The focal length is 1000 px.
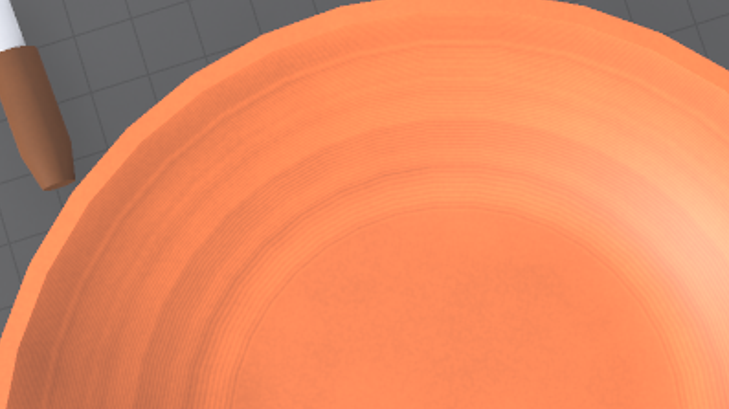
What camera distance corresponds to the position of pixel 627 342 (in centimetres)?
17.7

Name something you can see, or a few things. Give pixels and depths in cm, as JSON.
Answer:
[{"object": "plug", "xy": [28, 98], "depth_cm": 17.8}, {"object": "bowl", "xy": [465, 279], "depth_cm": 17.9}]

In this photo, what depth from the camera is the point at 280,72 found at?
0.16m

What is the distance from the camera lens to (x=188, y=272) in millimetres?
172

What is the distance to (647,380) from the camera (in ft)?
0.58

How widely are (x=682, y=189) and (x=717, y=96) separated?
0.066 ft

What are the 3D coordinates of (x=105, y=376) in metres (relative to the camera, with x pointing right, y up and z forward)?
(-0.043, -0.028, 0.167)

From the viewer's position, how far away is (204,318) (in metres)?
0.18

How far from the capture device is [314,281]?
18.0 centimetres

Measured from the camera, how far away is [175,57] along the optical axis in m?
0.19

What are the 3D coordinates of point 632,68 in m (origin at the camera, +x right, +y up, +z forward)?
(0.043, 0.022, 0.156)

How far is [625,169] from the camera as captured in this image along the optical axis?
0.556 feet
